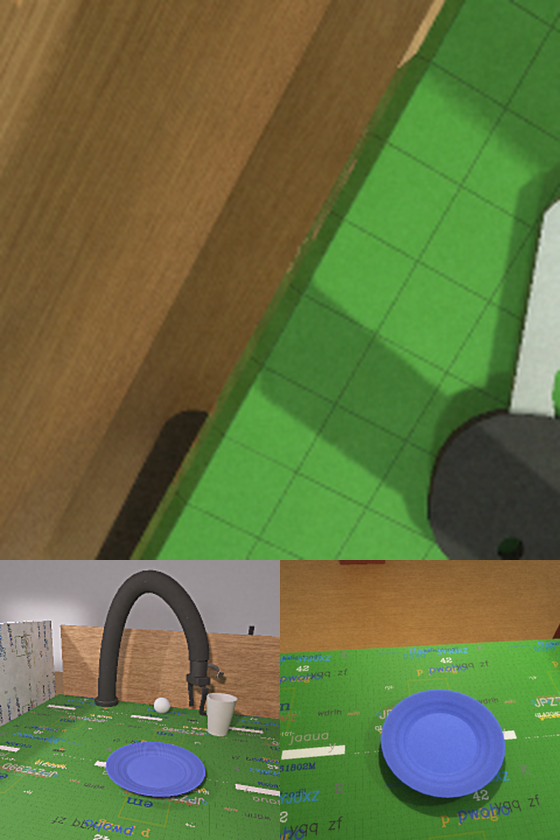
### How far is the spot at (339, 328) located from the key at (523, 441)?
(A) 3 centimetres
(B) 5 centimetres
A

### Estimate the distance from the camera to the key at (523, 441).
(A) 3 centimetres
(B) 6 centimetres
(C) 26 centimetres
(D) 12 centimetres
D

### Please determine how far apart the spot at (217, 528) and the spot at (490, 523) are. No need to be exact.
4 centimetres

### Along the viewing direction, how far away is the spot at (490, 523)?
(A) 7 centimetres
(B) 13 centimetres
B

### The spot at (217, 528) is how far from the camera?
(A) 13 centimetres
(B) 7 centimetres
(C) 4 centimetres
A

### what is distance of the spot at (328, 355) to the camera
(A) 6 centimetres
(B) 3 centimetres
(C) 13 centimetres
C

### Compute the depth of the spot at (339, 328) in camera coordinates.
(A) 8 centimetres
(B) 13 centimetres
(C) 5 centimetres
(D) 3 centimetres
B

